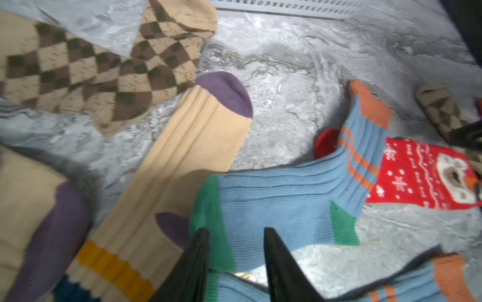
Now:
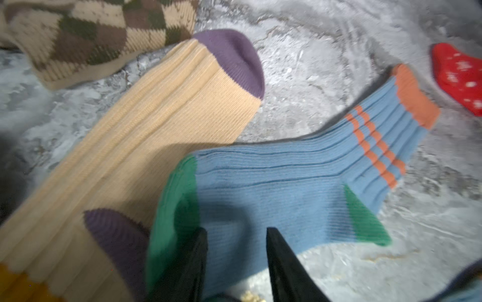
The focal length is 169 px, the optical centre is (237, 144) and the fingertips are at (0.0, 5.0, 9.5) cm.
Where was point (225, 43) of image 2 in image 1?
[219, 82]
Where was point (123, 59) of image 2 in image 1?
[149, 110]
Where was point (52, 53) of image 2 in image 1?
[112, 118]
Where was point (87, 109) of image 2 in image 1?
[125, 147]
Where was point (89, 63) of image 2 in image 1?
[130, 118]
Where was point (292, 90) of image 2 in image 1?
[272, 118]
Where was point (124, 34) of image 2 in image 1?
[150, 95]
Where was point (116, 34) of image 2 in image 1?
[146, 97]
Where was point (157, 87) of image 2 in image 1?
[179, 126]
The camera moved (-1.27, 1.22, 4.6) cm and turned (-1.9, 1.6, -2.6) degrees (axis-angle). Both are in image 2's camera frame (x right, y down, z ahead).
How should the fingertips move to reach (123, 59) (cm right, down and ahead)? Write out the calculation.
Same point in image 1: (149, 110)
Lens distortion: small
Corrected for the turn = (149, 110) rotated by (1.9, -1.6, 2.6) degrees = (144, 99)
Parallax in y = 99 - 59 = 40 px
Pixels from centre = 99 - 144 = -45 px
Depth = (focal length * move down - pixels from centre * move ahead) / parallax = (169 * 1.22 - (-45) * 4.6) / 40 = (206.18 - (-207)) / 40 = 413.18 / 40 = 10.3 cm
Right of the camera ≈ -7.0 cm
Down from the camera ≈ -4.8 cm
From the fingertips = (right, down, depth) - fingertips = (-7.0, -4.8, 10.3) - (0.0, 5.0, 9.5) = (-7.0, -9.8, 0.8) cm
Between the fingers? no
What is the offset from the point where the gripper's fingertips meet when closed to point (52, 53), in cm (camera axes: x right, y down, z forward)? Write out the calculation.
Same point in image 1: (112, 118)
Lens distortion: small
Corrected for the turn = (112, 118) rotated by (1.9, -1.6, 2.6) degrees = (105, 106)
Parallax in x = 105 - 52 = 53 px
Pixels from centre = 105 - 237 = -132 px
Depth = (focal length * move right - pixels from centre * move ahead) / parallax = (169 * (-1.27) - (-132) * 4.6) / 53 = (-214.63 - (-607.2)) / 53 = 392.57 / 53 = 7.4 cm
Right of the camera ≈ -8.2 cm
Down from the camera ≈ -3.7 cm
From the fingertips = (right, down, depth) - fingertips = (-8.2, -3.7, 7.4) - (0.0, 5.0, 9.5) = (-8.2, -8.7, -2.1) cm
Between the fingers? no
